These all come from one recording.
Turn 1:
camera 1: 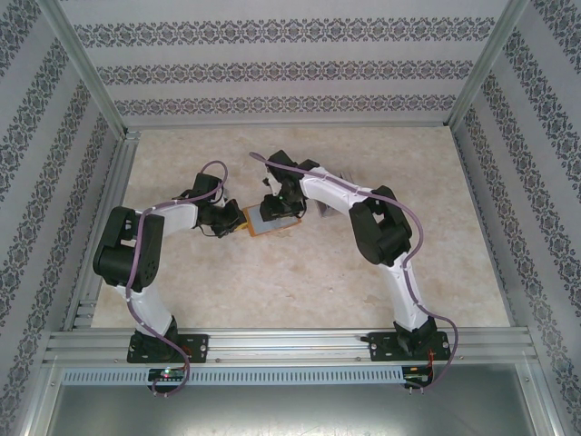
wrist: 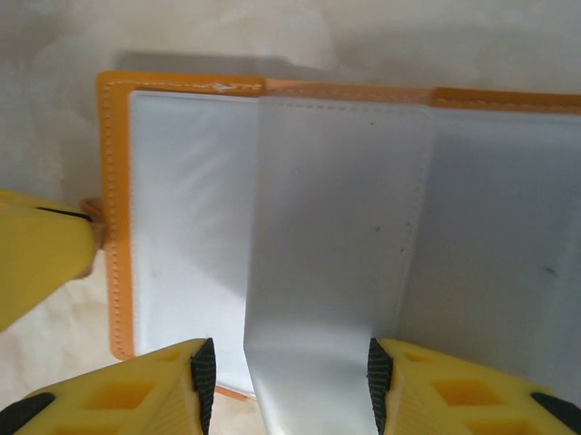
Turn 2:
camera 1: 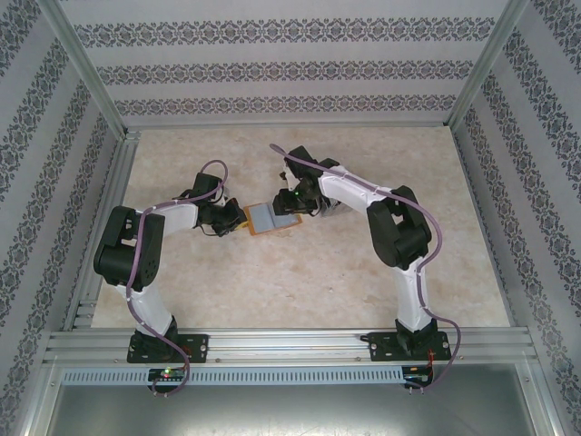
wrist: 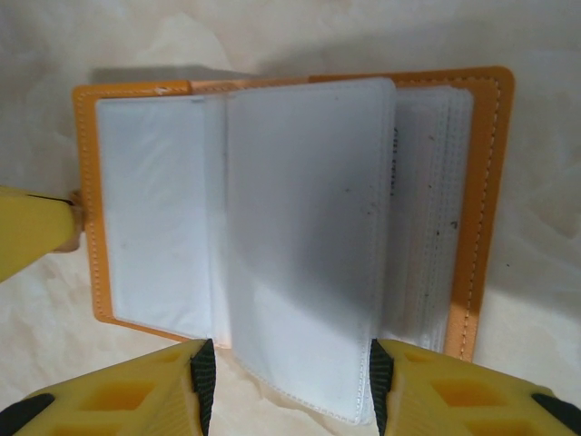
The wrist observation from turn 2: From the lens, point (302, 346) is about 4.2 inches away.
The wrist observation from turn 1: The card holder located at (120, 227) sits 4.9 inches from the camera.
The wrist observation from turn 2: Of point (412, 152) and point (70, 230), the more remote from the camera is point (70, 230).
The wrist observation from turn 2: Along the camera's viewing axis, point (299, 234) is 4.0 inches out.
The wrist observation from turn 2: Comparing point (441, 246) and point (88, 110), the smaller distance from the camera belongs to point (441, 246).
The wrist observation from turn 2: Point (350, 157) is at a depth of 3.5 inches.
